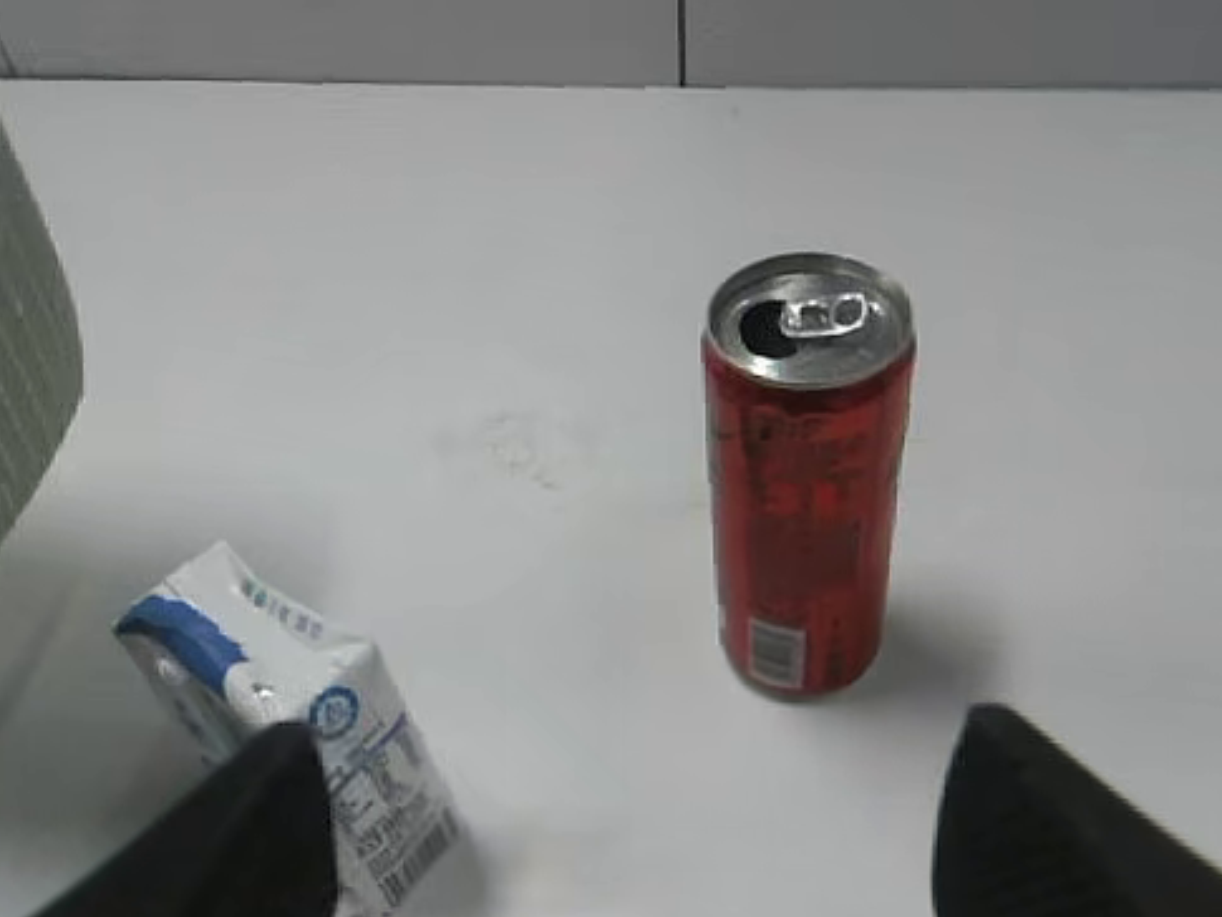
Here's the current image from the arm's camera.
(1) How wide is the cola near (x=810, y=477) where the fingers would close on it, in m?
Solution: Best guess: 0.052 metres.
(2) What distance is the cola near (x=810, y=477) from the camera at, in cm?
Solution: I'd say 32.8 centimetres.
